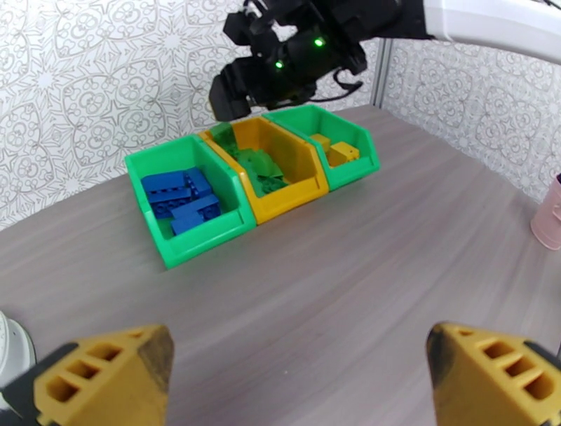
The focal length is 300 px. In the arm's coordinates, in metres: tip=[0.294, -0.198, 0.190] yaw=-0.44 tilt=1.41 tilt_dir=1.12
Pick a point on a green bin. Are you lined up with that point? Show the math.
Green bin: pixel (186, 153)
Going straight down, the gripper lands at: (281, 424)
Gap right in the picture: about -0.156 m
Gap up in the picture: about 0.343 m
Picture right, in the arm's axes = (cos(yaw), sin(yaw)) = (cos(-0.44), sin(-0.44)) = (0.905, -0.426)
Picture up, in the arm's axes = (-sin(yaw), cos(yaw)) = (0.426, 0.905)
Move = gap right * picture right + gap up * picture up = -0.156 * (0.905, -0.426) + 0.343 * (0.426, 0.905) = (0.005, 0.377) m
Target = tip + move = (0.294, -0.198) + (0.005, 0.377) = (0.299, 0.179) m
Length of the move = sqrt(0.005^2 + 0.377^2) = 0.377 m
Lined up (within 0.02 m)? 0.377 >= 0.02, so no
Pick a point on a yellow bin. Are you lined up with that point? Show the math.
Yellow bin: pixel (294, 155)
Going straight down, the gripper lands at: (281, 424)
Gap right in the picture: about 0.010 m
Gap up in the picture: about 0.349 m
Picture right, in the arm's axes = (cos(yaw), sin(yaw)) = (cos(-0.44), sin(-0.44)) = (0.905, -0.426)
Picture up, in the arm's axes = (-sin(yaw), cos(yaw)) = (0.426, 0.905)
Move = gap right * picture right + gap up * picture up = 0.010 * (0.905, -0.426) + 0.349 * (0.426, 0.905) = (0.158, 0.312) m
Target = tip + move = (0.294, -0.198) + (0.158, 0.312) = (0.452, 0.114) m
Length of the move = sqrt(0.158^2 + 0.312^2) = 0.350 m
Lined up (within 0.02 m)? 0.350 >= 0.02, so no
